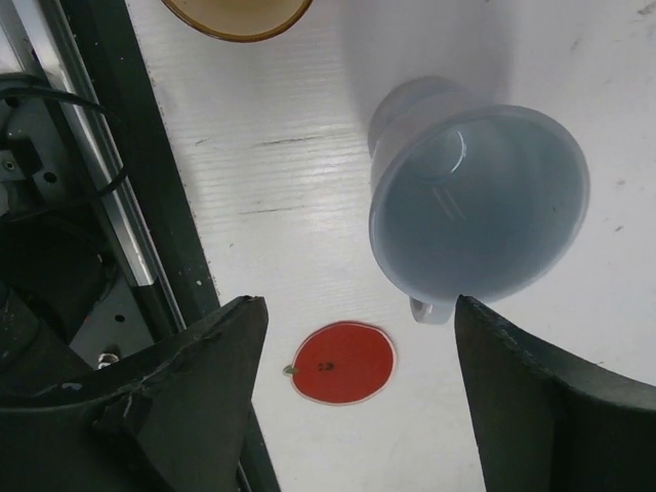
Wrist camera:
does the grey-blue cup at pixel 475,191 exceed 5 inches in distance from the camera Yep.
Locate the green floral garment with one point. Green floral garment not visible.
